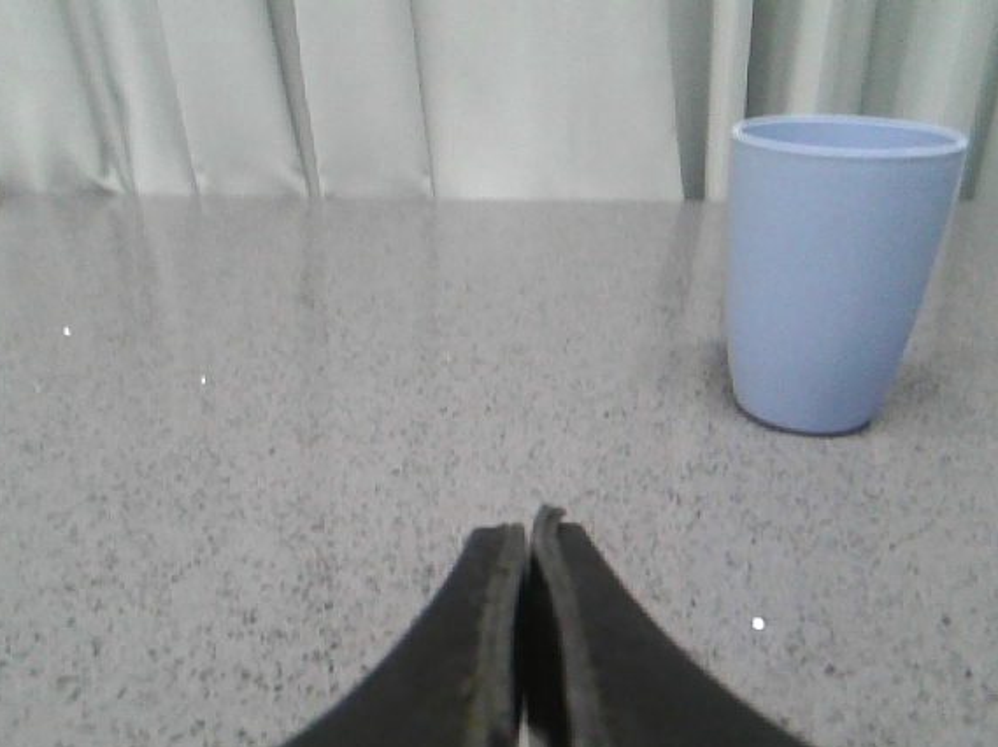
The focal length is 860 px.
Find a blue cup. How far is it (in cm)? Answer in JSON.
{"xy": [842, 197], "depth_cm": 27.5}
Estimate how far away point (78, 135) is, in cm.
65.8
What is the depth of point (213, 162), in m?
0.664
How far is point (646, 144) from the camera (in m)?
0.658
